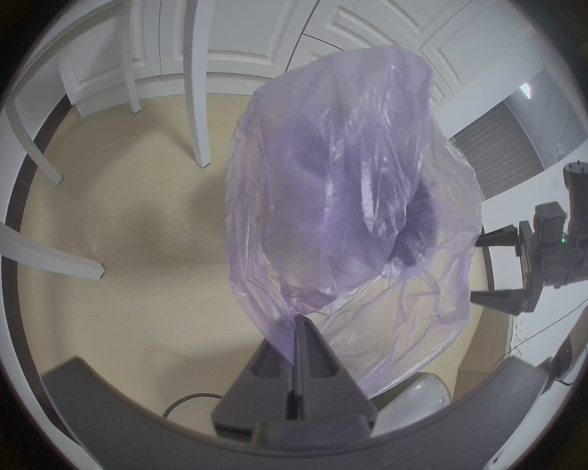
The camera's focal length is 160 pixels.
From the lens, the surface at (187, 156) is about 0.32 meters away.
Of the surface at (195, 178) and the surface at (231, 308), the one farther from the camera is the surface at (195, 178).
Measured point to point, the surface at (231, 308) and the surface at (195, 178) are 0.29 meters apart.
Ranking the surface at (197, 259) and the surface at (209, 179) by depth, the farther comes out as the surface at (209, 179).
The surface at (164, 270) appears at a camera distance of 0.24 meters.
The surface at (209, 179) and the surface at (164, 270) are 0.22 meters apart.
